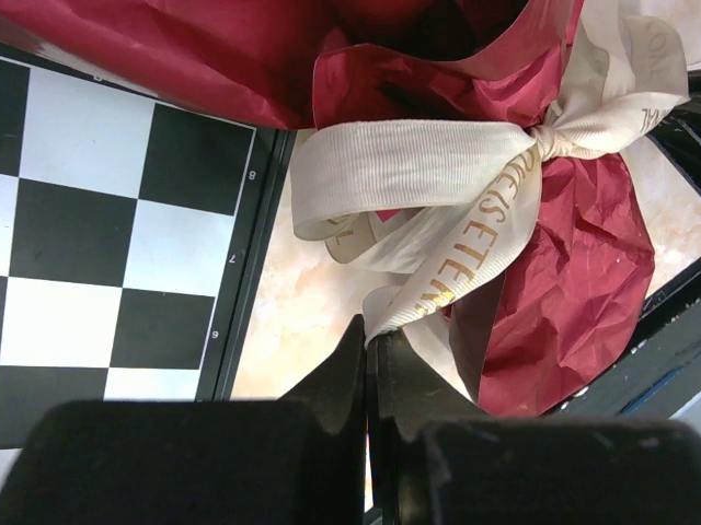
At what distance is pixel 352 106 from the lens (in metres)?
0.144

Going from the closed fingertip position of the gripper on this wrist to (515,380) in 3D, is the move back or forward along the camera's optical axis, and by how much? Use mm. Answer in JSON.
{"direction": "forward", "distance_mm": 56}

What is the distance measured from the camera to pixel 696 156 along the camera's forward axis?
24.9cm

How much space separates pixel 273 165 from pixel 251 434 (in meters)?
0.166

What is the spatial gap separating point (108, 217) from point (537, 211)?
14.9 cm

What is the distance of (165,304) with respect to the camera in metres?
0.194

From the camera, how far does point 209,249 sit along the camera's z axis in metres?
0.193

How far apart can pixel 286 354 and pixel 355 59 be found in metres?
0.160

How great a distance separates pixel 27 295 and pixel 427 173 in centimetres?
14.7

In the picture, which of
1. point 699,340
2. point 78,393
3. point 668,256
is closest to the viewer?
point 78,393

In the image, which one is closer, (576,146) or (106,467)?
(106,467)

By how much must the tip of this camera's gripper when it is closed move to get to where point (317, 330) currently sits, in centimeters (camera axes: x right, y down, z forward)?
(-2.5, 1.7, 10.3)

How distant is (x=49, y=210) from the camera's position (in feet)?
0.547

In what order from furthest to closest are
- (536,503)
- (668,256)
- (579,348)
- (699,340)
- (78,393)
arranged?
1. (699,340)
2. (668,256)
3. (579,348)
4. (78,393)
5. (536,503)

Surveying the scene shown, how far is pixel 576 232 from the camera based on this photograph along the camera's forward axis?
0.202 metres

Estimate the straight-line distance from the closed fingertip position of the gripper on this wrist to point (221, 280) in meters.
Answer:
0.081

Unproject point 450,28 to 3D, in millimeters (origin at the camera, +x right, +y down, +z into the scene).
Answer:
(32, -75, 149)

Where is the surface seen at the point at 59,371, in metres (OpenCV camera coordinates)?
(-0.112, 0.042, 0.187)

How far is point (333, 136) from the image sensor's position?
0.428 feet

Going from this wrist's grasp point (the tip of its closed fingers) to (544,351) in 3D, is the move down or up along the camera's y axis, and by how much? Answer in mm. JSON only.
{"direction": "down", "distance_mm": 21}

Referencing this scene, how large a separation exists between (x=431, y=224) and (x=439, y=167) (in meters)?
0.018

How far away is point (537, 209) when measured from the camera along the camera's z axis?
0.148 m

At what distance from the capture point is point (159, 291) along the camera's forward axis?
0.191 m

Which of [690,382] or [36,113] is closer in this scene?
[36,113]

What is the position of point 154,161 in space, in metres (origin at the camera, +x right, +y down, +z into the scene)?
(-0.070, -0.037, 0.174)

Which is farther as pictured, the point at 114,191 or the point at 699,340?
the point at 699,340

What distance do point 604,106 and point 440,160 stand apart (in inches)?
3.38
